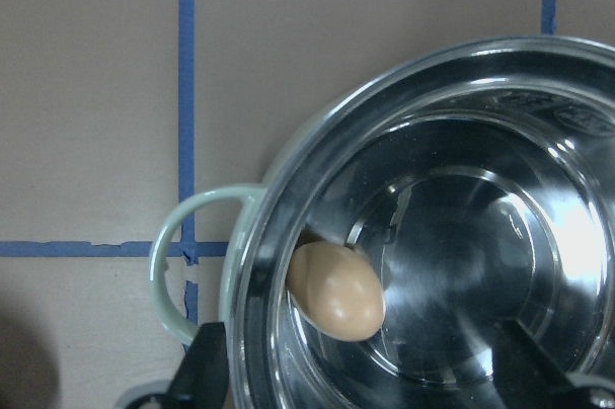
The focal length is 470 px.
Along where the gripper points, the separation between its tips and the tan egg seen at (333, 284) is 3.0 in.
